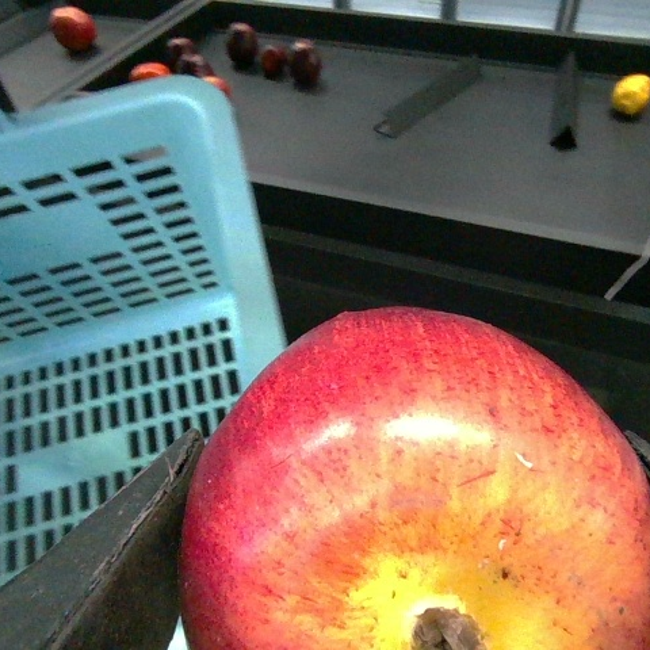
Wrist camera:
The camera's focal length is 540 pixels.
Euclidean distance to the red apple at <420, 448> from fingertips	3.5 cm.
